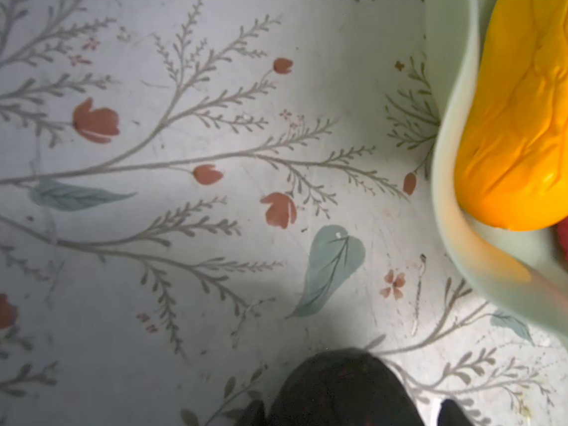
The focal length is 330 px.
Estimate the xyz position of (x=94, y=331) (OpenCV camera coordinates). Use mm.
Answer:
(-50, 30, 102)

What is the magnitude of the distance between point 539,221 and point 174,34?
0.431 feet

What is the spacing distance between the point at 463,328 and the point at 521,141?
72 mm

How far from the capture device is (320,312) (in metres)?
0.113

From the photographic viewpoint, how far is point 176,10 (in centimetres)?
11.6

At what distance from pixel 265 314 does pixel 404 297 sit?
0.052m

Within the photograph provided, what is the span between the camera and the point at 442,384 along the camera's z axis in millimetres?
119

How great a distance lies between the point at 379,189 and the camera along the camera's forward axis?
123mm

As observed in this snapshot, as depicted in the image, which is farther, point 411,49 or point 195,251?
point 411,49

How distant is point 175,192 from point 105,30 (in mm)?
48

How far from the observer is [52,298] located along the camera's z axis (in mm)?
101

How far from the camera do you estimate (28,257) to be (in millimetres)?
101

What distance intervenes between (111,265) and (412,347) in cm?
10.2

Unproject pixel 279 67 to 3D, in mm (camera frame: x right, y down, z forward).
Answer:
(0, -47, 121)

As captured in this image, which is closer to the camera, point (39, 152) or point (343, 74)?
point (39, 152)

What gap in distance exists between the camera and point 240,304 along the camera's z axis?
0.358 ft

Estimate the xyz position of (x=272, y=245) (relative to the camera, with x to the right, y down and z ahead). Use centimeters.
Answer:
(-0.3, 1.0, 11.3)

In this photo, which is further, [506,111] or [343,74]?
[343,74]

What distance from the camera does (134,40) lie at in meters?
0.113

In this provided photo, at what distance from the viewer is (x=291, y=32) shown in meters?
0.123

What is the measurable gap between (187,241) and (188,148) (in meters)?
0.027
